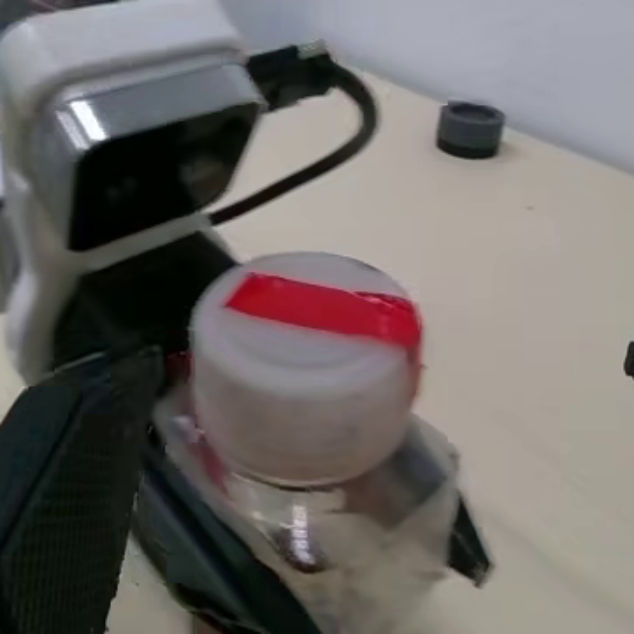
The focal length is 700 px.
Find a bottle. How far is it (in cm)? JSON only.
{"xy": [294, 432], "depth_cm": 10.9}
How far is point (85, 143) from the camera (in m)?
0.12
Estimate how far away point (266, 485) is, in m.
0.12
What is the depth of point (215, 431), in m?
0.12
